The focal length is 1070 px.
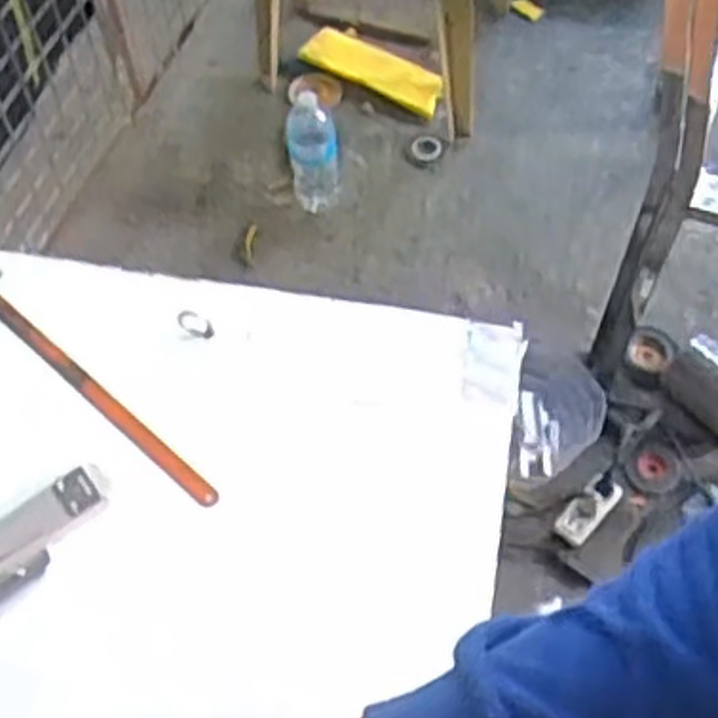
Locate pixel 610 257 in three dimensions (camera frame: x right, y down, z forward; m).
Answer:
(0.420, -0.170, 1.764)

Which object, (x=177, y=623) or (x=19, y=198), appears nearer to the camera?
(x=177, y=623)

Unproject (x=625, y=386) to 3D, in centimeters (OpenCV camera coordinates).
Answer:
(41.2, 4.0, 165.6)

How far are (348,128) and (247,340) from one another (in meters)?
1.257

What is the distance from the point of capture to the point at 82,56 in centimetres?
164.9

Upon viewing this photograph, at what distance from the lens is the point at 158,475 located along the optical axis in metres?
0.647

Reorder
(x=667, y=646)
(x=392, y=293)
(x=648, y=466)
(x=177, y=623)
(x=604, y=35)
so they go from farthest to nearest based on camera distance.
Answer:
(x=604, y=35)
(x=392, y=293)
(x=648, y=466)
(x=177, y=623)
(x=667, y=646)

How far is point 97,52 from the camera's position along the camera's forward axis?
1690 millimetres

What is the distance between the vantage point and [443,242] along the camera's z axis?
1.840m

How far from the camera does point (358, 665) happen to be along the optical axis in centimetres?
61.3

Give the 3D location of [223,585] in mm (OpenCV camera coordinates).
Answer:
(-77, 127, 626)

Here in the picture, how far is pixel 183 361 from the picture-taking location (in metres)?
0.693

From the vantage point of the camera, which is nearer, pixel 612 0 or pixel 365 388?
pixel 365 388

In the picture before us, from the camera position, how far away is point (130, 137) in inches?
71.83

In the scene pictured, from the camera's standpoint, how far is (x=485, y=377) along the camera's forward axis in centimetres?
67.9

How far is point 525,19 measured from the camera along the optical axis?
206.9 centimetres

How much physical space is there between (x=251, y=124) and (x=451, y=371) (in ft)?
4.860

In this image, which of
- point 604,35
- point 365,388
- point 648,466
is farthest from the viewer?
point 604,35

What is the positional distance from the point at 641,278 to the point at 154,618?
1.266 metres

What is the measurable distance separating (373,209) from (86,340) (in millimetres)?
1195

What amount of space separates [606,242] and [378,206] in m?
0.397

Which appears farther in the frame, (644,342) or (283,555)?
(644,342)

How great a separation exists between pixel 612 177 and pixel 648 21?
46.4 cm
